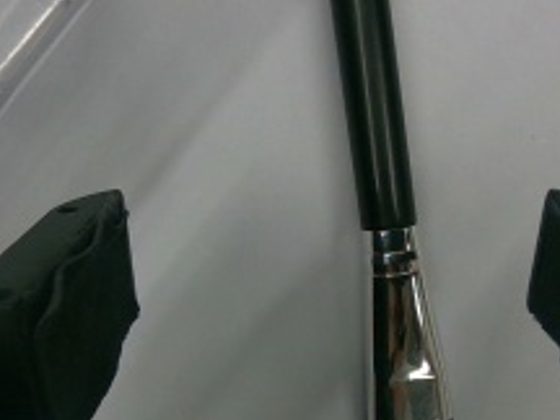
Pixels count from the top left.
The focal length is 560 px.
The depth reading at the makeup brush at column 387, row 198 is 118 millimetres.
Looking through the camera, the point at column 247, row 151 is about 127 millimetres away.
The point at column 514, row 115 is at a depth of 127 millimetres.
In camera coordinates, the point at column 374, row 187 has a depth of 118 millimetres.
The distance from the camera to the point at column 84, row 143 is 127 millimetres.
